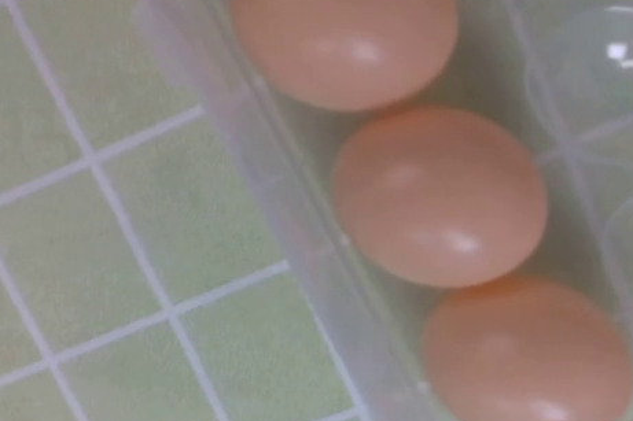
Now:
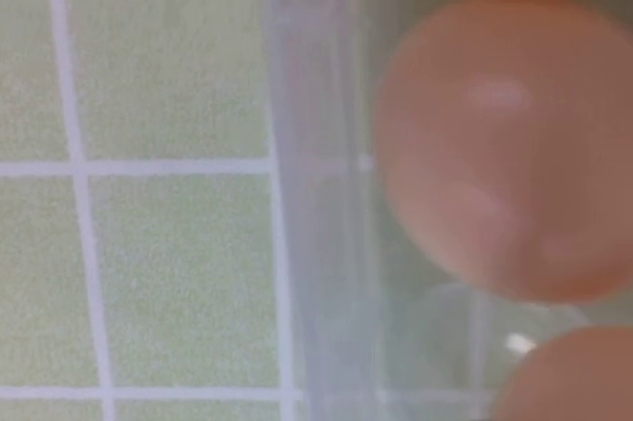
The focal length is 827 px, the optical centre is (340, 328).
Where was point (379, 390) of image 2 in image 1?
[420, 382]
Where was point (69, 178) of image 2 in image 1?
[166, 320]
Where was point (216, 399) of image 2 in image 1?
out of view
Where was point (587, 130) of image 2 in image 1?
[466, 172]
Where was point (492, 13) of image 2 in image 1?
[384, 126]
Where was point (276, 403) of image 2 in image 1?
[357, 418]
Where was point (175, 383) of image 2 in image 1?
out of view
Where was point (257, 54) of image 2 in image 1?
[255, 197]
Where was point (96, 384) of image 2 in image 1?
out of view
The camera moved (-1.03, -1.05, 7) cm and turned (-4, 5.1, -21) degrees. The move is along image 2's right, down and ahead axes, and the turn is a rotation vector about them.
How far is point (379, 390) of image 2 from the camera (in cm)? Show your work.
Match in image 1: (420, 382)
Lens distortion: small
Corrected for the turn = (420, 382) rotated by (4, -5.1, 21) degrees = (334, 337)
Disparity in y = 337 - 390 = -53 px
Pixels from centre = 337 - 328 = 9 px
Depth = (focal length * move down - pixels from centre * move ahead) / disparity = (827 * (-1.05) - 9 * 7) / (-53) = (-868.35 - 63) / (-53) = -931.35 / (-53) = 17.6 cm
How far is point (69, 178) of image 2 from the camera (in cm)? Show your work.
Match in image 1: (166, 320)
Lens distortion: small
Corrected for the turn = (166, 320) rotated by (4, -5.1, 21) degrees = (113, 185)
Disparity in x = 113 - 69 = 44 px
Pixels from centre = 113 - 340 = -227 px
Depth = (focal length * move right - pixels from centre * move ahead) / disparity = (827 * (-1.03) - (-227) * 7) / 44 = (-851.81 - (-1589)) / 44 = 737.19 / 44 = 16.8 cm
